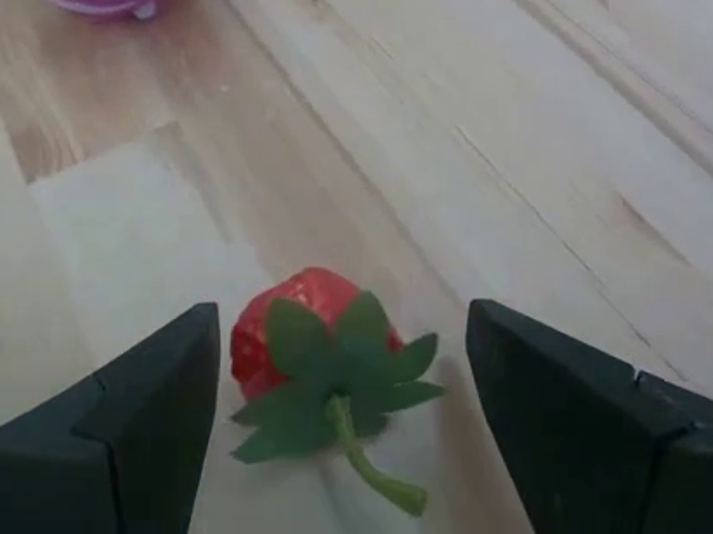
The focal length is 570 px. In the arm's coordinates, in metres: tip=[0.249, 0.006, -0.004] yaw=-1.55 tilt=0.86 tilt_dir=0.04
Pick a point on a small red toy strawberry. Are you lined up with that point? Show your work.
Small red toy strawberry: at (299, 335)
Where the gripper would land if lowered vertically: (346, 322)
Error right in the image ≈ -0.009 m
Error up in the image ≈ -0.004 m
Image right, in the arm's axes = (cos(yaw), sin(yaw)) = (cos(-1.55), sin(-1.55)) = (0.021, -1.000)
Image up, in the arm's axes = (-sin(yaw), cos(yaw)) = (1.000, 0.021)
Move = error right × image right + error up × image up = -0.009 × (0.021, -1.000) + (-0.004) × (1.000, 0.021) = (-0.004, 0.009) m
Goal = tip + move = (0.249, 0.006) + (-0.004, 0.009) = (0.245, 0.015) m
Distance to move = √((-0.004)² + 0.009²) = 0.010 m
Lined up (within 0.02 m)? 0.010 < 0.02, so yes
